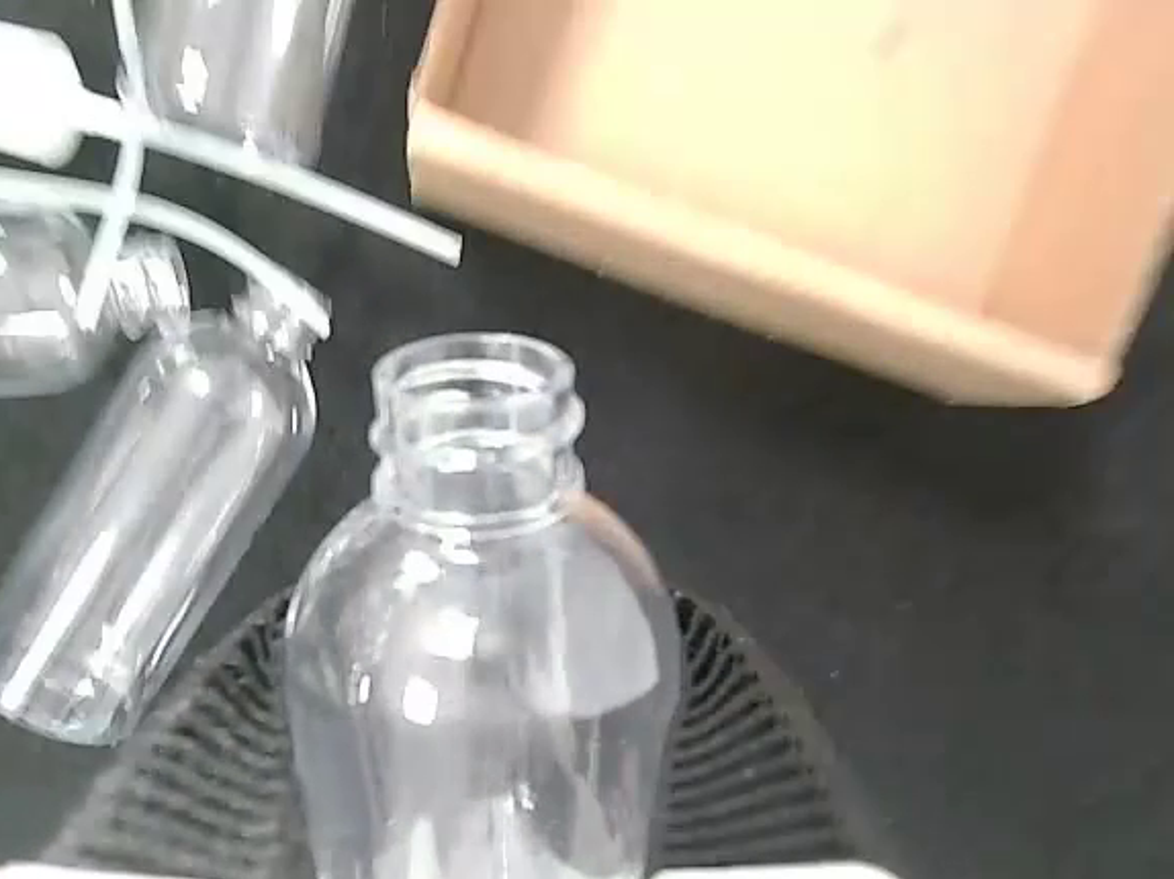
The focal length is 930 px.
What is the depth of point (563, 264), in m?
0.233
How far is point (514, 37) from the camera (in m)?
0.227
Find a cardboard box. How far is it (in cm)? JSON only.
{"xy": [917, 189], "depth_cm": 23.9}
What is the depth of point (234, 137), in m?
0.202
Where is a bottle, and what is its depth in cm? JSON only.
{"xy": [199, 440], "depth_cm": 20.8}
